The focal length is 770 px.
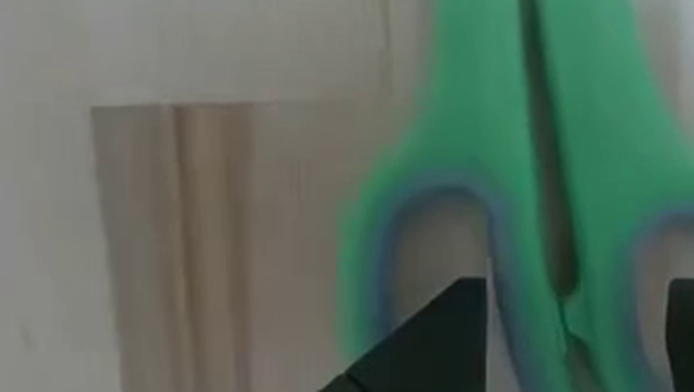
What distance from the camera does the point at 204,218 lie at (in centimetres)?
12.5

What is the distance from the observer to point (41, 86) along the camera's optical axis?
12.3cm

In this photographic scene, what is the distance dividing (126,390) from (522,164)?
0.239 ft

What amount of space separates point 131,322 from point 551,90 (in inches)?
2.93

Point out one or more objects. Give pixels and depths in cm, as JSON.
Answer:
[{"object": "green-handled scissors", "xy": [614, 149], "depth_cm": 11.0}]

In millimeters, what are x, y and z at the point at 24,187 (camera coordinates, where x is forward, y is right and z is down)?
(127, -47, -1)

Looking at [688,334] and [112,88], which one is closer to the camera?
[688,334]

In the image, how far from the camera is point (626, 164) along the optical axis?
110mm

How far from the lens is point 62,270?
0.423 feet

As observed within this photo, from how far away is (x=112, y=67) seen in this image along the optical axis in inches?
4.77

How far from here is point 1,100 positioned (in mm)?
124

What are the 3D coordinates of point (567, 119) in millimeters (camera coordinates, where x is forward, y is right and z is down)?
(110, 33, -11)

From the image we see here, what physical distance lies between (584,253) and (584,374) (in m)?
0.022

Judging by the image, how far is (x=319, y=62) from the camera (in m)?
0.117

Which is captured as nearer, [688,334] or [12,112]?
[688,334]

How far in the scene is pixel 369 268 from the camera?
0.122 meters

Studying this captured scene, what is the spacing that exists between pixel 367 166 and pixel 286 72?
0.72 inches
